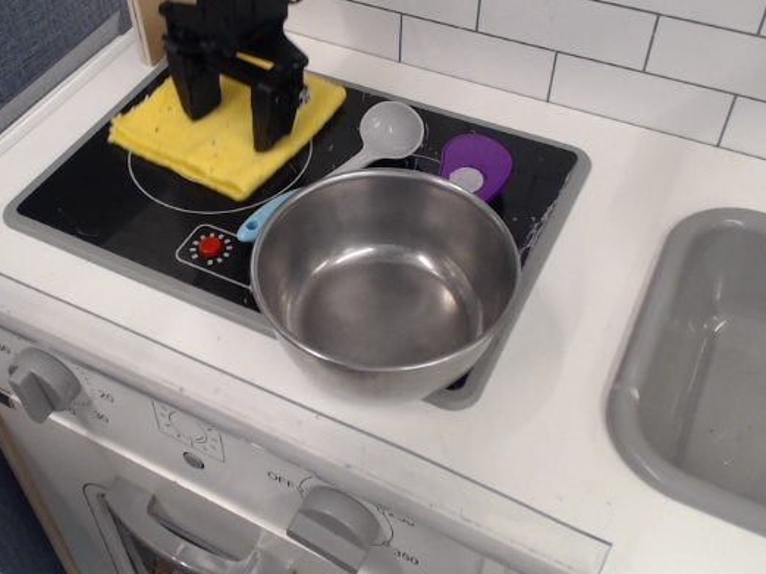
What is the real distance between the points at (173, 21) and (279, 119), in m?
0.08
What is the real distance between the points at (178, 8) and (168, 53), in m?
0.03
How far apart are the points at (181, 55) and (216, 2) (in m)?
0.05
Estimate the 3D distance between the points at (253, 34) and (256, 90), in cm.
3.2
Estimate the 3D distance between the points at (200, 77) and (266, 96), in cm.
7.1
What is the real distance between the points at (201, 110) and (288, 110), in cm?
6.2
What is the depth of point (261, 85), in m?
0.47
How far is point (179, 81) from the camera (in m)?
0.52
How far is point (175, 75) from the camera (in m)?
0.52
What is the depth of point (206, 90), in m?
0.53
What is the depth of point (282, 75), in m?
0.47
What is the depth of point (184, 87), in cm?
51.6
